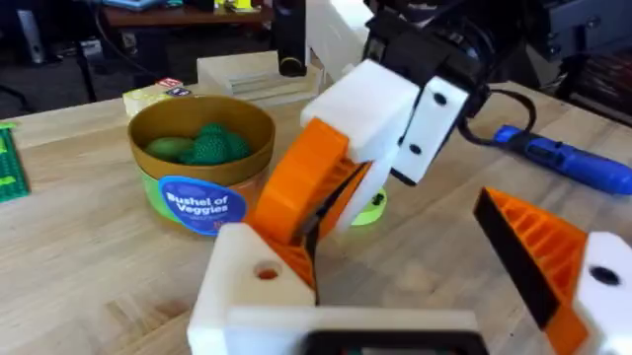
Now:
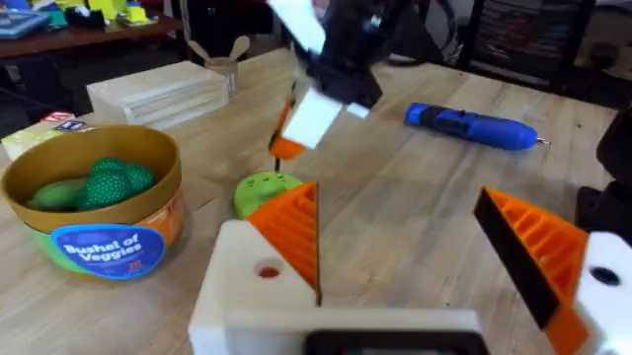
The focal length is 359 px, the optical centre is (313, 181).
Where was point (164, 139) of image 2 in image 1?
[264, 116]
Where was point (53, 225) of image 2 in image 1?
[163, 173]
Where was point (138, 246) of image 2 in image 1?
[225, 207]
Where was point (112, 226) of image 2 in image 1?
[208, 184]
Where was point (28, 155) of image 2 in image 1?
[153, 107]
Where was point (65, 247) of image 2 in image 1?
[167, 194]
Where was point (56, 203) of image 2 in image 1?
[168, 154]
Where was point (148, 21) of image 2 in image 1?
[251, 9]
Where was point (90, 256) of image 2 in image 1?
[184, 207]
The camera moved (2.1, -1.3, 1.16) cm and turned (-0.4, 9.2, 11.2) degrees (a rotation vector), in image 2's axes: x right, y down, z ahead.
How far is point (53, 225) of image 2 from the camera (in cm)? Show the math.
In image 1: (163, 173)
Lens distortion: small
Corrected for the turn = (163, 173) rotated by (0.4, -9.2, -11.2) degrees = (91, 207)
Parallax in x = 91 - 53 = 38 px
Pixels from centre = 91 - 313 = -222 px
Depth = (focal length × move right - pixels from centre × move ahead) / parallax = (359 × 2.1 - (-222) × 1.16) / 38 = (753.9 - (-257.52)) / 38 = 1011.42 / 38 = 26.6 cm
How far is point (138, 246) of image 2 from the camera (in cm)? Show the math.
In image 1: (225, 207)
Lens distortion: small
Corrected for the turn = (225, 207) rotated by (0.4, -9.2, -11.2) degrees = (168, 229)
Parallax in x = 168 - 138 = 30 px
Pixels from centre = 168 - 313 = -145 px
Depth = (focal length × move right - pixels from centre × move ahead) / parallax = (359 × 2.1 - (-145) × 1.16) / 30 = (753.9 - (-168.2)) / 30 = 922.1 / 30 = 30.7 cm
